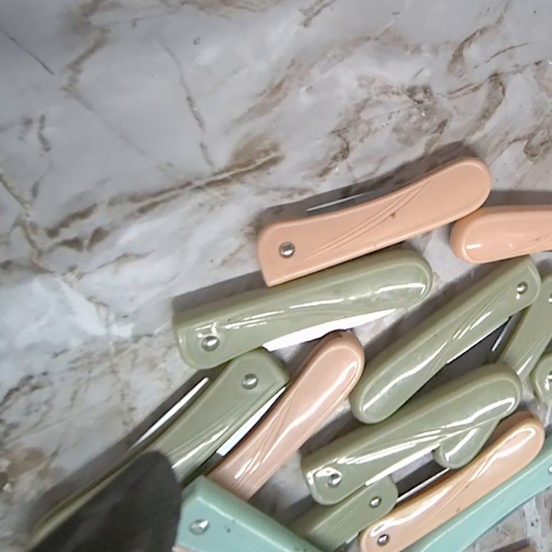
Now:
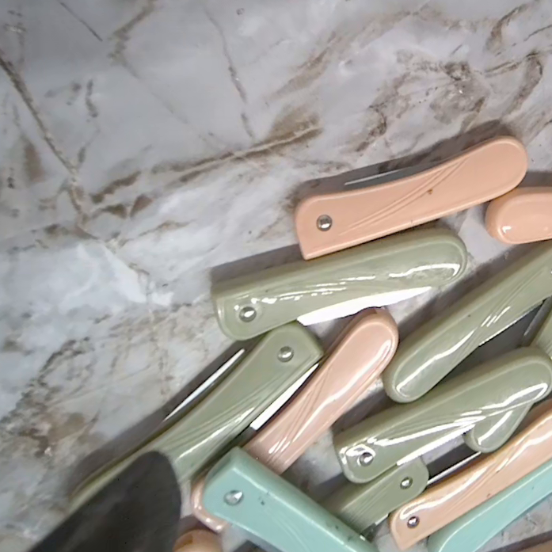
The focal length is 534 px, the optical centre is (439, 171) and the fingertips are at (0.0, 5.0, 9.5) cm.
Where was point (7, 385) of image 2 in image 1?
out of view
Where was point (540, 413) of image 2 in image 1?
[508, 427]
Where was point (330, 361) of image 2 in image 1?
[296, 386]
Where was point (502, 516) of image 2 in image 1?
[473, 529]
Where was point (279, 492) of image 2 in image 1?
[245, 518]
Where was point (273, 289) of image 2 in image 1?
[236, 317]
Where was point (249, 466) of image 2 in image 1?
[214, 494]
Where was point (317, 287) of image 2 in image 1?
[281, 313]
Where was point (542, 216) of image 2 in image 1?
[507, 235]
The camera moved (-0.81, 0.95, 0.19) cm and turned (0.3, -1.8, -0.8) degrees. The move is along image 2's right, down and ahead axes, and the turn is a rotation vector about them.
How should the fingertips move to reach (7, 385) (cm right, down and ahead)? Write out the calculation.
Match in image 1: out of view, so can't triangulate
Depth by eye ≈ 17.6 cm
Right of the camera ≈ -14.3 cm
Down from the camera ≈ 6.6 cm
From the fingertips = (right, down, depth) - fingertips = (-14.3, 6.6, 17.6) - (0.0, 5.0, 9.5) = (-14.3, 1.6, 8.1) cm
Would closing now pinch that exact spot? no
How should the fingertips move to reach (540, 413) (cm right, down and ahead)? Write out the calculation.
Match in image 1: (508, 427)
Lens distortion: small, but non-square pixels can throw off triangulation
Depth by eye ≈ 25.2 cm
Right of the camera ≈ 4.8 cm
Down from the camera ≈ 10.6 cm
From the fingertips = (right, down, depth) - fingertips = (4.8, 10.6, 25.2) - (0.0, 5.0, 9.5) = (4.8, 5.6, 15.7) cm
Would closing now pinch that exact spot? no
